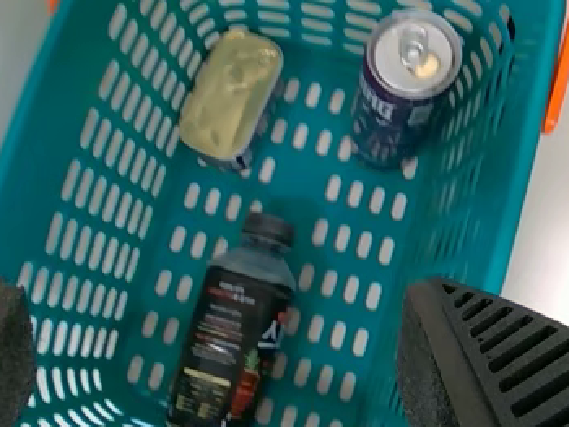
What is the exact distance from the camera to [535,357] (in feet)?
0.304

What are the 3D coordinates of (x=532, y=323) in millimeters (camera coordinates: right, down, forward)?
(39, 17, 101)

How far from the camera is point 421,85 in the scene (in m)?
0.368

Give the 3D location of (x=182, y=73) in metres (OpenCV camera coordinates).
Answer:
(-0.078, -0.106, 0.486)

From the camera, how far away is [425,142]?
19.97 inches

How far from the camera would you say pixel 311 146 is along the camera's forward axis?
1.718ft

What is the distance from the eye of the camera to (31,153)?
0.336m

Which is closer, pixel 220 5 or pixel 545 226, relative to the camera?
pixel 545 226

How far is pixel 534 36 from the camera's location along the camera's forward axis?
1.102ft

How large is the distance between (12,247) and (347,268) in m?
0.257

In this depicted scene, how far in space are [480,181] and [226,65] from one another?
0.225 metres

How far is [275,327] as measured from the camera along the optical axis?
0.436 meters

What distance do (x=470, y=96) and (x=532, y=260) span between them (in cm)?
12.8

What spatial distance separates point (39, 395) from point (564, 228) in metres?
0.327

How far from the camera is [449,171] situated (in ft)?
1.453

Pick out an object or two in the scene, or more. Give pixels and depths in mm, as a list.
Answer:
- bottle (230, 332): 429 mm

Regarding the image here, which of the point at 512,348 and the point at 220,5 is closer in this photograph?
the point at 512,348

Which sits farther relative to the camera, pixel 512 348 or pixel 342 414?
pixel 342 414
